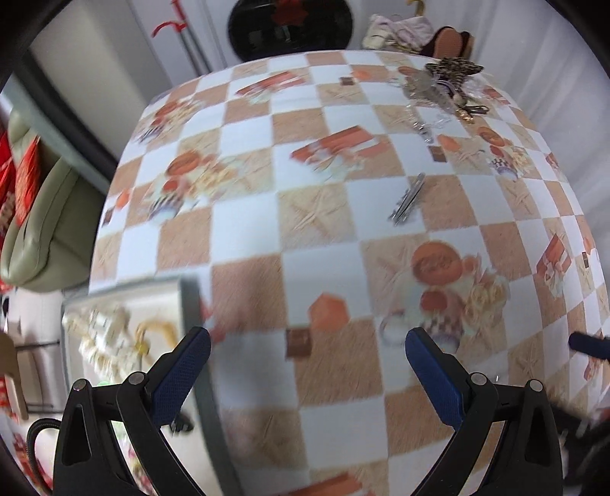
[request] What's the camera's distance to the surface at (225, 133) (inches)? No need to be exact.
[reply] Approximately 10 in.
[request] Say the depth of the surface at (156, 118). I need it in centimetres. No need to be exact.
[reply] It's about 29 cm away.
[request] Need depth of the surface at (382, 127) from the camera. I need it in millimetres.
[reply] The surface at (382, 127) sits about 238 mm away.
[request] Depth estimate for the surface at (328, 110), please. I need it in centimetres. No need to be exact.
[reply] Roughly 25 cm.
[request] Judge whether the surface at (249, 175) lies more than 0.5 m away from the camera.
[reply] No
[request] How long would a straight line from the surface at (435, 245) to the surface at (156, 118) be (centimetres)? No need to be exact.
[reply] It comes to 46 cm.
